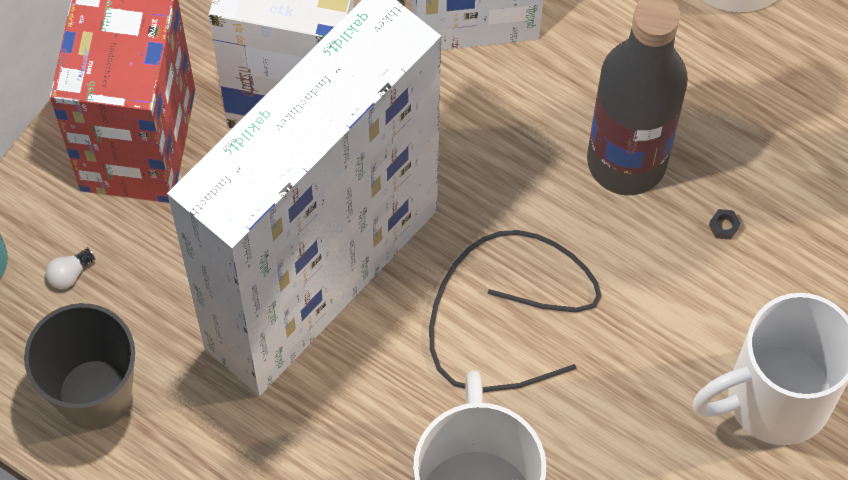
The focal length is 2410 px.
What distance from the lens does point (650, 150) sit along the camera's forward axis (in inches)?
66.94

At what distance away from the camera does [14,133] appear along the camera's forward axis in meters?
2.537

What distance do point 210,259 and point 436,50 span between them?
0.634 feet

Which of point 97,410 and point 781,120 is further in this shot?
point 781,120

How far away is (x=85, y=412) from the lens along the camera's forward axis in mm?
1638

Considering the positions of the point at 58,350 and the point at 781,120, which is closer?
the point at 58,350

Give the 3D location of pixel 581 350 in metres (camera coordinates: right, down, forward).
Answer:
(0.113, 0.079, 1.727)

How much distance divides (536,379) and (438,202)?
155 mm

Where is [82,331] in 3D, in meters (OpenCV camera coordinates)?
(-0.238, 0.064, 1.678)

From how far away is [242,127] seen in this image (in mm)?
1478

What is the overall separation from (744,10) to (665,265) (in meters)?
0.215

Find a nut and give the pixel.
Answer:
[730,218]

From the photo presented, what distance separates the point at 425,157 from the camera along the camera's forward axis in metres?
1.651

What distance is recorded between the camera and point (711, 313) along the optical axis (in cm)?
173.8

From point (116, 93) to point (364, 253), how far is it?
208mm

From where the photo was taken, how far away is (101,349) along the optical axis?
1.700 meters

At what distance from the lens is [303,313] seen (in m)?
1.663

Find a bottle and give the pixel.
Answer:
(638,103)
